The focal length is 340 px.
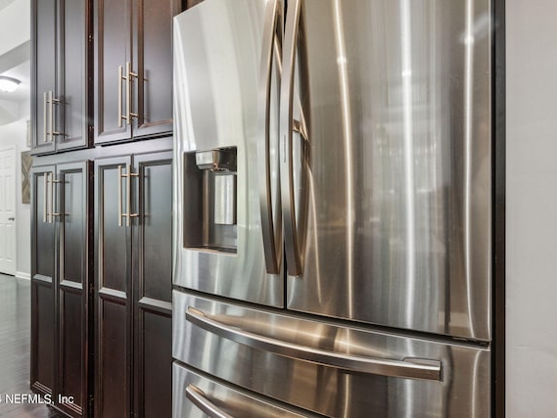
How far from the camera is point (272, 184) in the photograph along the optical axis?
3.01 ft

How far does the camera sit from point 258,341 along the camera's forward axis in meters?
0.94

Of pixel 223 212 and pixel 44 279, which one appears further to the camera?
pixel 44 279

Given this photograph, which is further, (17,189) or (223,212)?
(17,189)

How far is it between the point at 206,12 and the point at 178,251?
0.81 m

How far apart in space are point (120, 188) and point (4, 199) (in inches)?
244

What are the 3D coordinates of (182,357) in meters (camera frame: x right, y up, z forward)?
(-0.34, -0.53, 1.20)

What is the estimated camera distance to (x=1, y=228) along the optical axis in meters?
6.14

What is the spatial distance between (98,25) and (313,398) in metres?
1.91

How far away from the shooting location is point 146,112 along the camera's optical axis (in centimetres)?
148

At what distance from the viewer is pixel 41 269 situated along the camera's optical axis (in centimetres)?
209

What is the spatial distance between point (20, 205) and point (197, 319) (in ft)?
20.5

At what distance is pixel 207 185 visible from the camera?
125cm

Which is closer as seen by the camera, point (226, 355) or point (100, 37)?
point (226, 355)

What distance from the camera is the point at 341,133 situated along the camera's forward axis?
82 cm

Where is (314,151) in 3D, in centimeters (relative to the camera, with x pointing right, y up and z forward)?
(9, 15, 86)

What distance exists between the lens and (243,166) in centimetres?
101

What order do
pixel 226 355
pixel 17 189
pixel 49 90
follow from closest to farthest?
pixel 226 355
pixel 49 90
pixel 17 189

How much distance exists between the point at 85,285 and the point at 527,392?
6.18 feet

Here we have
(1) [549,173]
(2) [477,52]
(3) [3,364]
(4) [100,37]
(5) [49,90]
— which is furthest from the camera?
(3) [3,364]

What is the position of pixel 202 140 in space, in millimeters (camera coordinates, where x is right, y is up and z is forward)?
(-256, 230, 1135)

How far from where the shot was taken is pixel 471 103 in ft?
2.24

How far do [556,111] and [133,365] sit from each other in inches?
69.3
